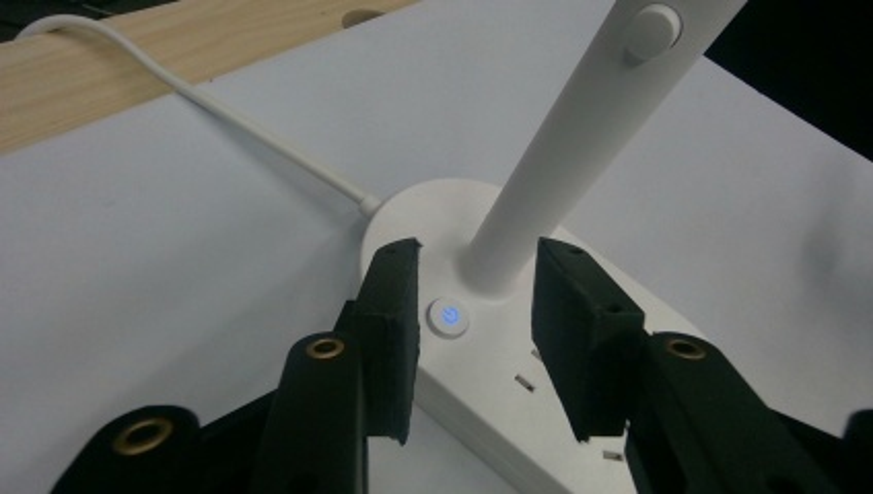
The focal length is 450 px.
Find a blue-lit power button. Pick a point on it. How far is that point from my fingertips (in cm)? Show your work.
Where the fingertips would meet: at (477, 272), depth ~ 11.2 cm
Blue-lit power button: at (447, 311), depth ~ 16.5 cm
Forward = object depth - fingertip depth = 16.5 - 11.2 = 5.3 cm
Right of the fingertips ~ -0.6 cm
Down from the fingertips ~ 1.8 cm
Total distance = sqrt(forward**2 + right**2 + down**2) = sqrt(5.3**2 + (-0.6)**2 + 1.8**2) = 5.6 cm
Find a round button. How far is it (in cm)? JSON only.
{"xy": [655, 25], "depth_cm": 8.6}
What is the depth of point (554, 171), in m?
0.12
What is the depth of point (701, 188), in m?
0.31
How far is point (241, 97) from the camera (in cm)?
24.1
